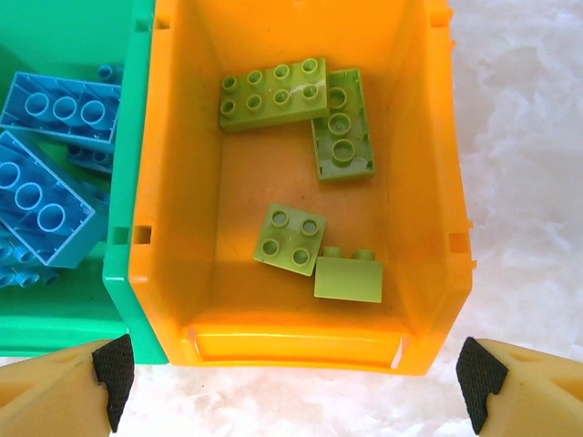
What is the true length of the lime green lego @ [282, 95], not its size in pixels? Reply in plain English. -> About 6.0 cm, I think.
What is the direct line distance between the green container @ [64, 38] and the lime green brick @ [342, 146]? Reply in plain English. -> roughly 16.0 cm
How far does the green container @ [64, 38] lie from the point of view of this shot? Reply in plain English. -> About 18.8 cm.
I need the width of the lime green lego @ [282, 95]. Reply in plain English. -> I'd say 3.1 cm.
How wide do my fingers need to spread to hold the lime green brick @ [342, 146]? Reply in plain English. -> roughly 3.1 cm
